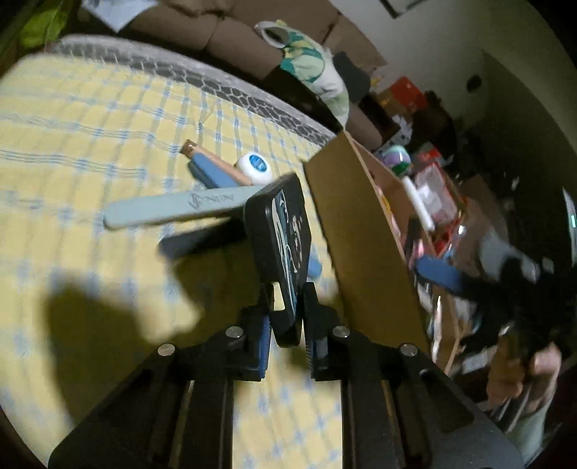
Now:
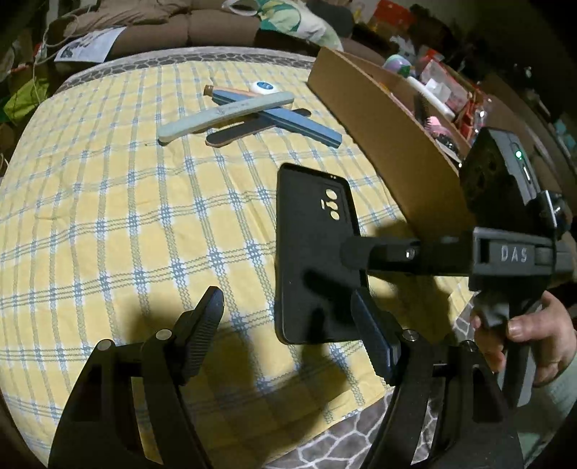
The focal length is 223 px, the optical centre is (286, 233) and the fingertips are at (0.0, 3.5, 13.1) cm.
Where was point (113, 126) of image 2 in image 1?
[55, 159]
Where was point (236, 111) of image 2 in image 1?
[215, 207]
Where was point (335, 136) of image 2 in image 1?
[315, 268]
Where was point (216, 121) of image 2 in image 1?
[182, 216]
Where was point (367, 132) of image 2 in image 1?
[349, 260]
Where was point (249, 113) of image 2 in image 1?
[227, 211]
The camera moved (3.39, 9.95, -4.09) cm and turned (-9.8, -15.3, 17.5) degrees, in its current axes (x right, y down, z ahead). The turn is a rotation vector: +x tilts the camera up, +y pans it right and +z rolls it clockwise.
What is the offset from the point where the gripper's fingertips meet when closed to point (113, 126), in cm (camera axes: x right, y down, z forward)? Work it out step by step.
Match in image 1: (55, 159)
Lens distortion: too large to triangulate
Estimated depth ≈ 17.5 cm
Right of the camera ≈ -20.0 cm
Down from the camera ≈ -12.4 cm
Offset = (right, down, depth) - fingertips = (-20.0, -12.4, 17.5) - (0.0, 3.5, 13.1) = (-20.0, -15.9, 4.4) cm
Would the fingertips close on that exact spot? no
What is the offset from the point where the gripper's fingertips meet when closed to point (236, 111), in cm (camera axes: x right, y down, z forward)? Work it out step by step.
Match in image 1: (215, 207)
Lens distortion: too large to triangulate
Estimated depth ≈ 21.1 cm
Right of the camera ≈ -5.4 cm
Down from the camera ≈ -13.2 cm
Offset = (right, down, depth) - fingertips = (-5.4, -13.2, 21.1) - (0.0, 3.5, 13.1) = (-5.4, -16.7, 8.0) cm
Would the fingertips close on that exact spot? no
